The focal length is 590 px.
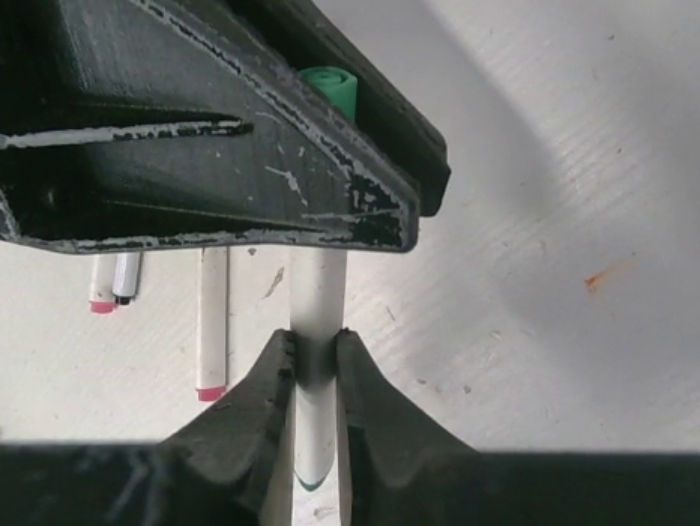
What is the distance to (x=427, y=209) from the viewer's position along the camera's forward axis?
0.405 ft

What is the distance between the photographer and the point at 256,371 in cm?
11.2

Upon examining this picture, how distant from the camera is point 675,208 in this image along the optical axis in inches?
6.90

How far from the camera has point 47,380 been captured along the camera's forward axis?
30.8 cm

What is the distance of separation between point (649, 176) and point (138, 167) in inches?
5.71

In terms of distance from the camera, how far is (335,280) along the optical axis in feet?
0.439

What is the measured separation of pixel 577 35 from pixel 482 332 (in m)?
0.099

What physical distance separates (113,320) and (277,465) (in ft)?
0.741

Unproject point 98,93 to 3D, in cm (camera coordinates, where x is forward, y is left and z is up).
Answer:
(10.8, 4.7, 3.2)

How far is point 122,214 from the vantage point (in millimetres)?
118

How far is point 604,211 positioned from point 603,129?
2.5 centimetres

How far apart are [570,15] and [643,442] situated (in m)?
0.134

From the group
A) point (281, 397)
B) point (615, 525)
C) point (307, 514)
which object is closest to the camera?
point (615, 525)

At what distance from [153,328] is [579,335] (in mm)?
184

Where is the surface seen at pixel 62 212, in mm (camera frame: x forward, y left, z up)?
(118, 60, 10)

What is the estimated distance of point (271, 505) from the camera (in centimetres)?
7.2

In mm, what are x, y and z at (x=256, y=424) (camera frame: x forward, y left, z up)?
(86, 14, -24)

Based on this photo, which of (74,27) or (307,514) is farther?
(307,514)

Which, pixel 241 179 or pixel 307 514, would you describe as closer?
pixel 241 179

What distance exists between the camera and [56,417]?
308 mm

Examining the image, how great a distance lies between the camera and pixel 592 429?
7.53 inches

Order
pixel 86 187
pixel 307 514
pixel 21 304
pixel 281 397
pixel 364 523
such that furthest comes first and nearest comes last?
1. pixel 21 304
2. pixel 307 514
3. pixel 86 187
4. pixel 281 397
5. pixel 364 523

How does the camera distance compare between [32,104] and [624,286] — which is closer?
[32,104]
